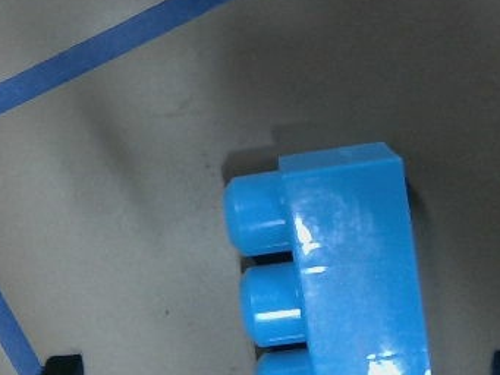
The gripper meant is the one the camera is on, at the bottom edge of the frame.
the blue block at pixel [333, 210] up/down from approach axis (gripper frame): 28 millimeters up
required lateral move for the blue block at pixel [333, 210]: Right
the blue block at pixel [333, 210] forward separation from the gripper tips along the gripper's axis: 38 millimeters
